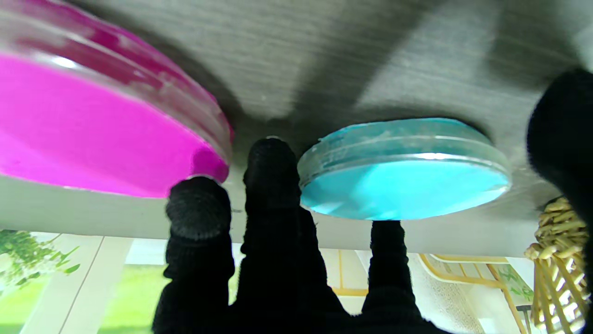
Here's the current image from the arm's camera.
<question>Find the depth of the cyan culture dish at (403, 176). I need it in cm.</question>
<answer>The depth is 9.0 centimeters.</answer>
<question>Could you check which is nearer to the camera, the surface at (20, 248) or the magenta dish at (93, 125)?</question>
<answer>The magenta dish at (93, 125) sits closer.</answer>
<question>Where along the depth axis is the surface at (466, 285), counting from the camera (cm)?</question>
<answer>About 49.7 centimeters.</answer>
